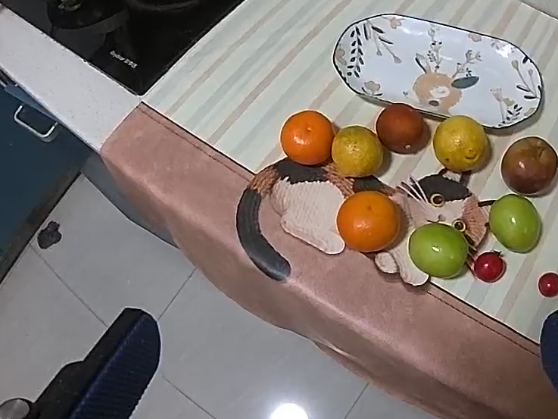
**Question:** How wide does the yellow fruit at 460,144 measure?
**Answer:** 6.0 cm

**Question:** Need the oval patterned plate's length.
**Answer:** 28.0 cm

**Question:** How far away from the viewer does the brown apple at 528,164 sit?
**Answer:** 48.0 cm

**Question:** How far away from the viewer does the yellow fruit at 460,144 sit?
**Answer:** 49.3 cm

